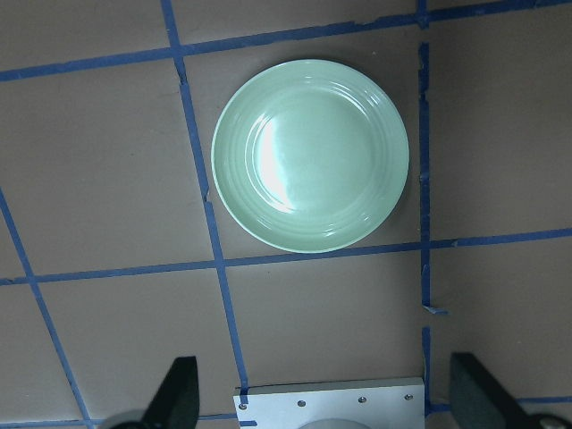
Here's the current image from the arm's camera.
The camera is separated from the spot at pixel [501, 351] by 520 millimetres.
The spot at pixel [95, 139] lies at roughly 447 millimetres from the camera.
The distance of the spot at pixel [95, 139] from the spot at pixel [96, 156] is about 19 millimetres.
The distance between the lens and the spot at pixel [542, 377] is 531 millimetres.
The depth of the spot at pixel [89, 230] is 487 millimetres.
In this image, the depth of the spot at pixel [360, 354] is roughly 533 millimetres.
From the viewpoint of this photo, the spot at pixel [449, 27] is 388 millimetres away.
The camera sees the spot at pixel [96, 156] at a depth of 454 millimetres.
